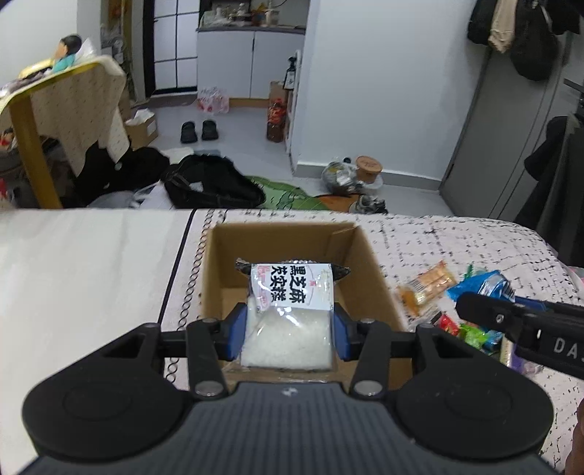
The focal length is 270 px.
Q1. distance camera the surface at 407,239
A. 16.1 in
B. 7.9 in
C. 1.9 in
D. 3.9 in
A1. A

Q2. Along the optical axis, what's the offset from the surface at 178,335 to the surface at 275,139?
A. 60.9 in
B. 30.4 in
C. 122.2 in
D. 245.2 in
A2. A

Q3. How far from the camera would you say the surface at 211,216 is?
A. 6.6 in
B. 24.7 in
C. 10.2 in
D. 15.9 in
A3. D

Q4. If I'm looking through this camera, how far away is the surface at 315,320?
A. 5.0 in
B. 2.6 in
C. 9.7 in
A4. A

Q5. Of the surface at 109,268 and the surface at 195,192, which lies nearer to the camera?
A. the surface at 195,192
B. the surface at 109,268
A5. B

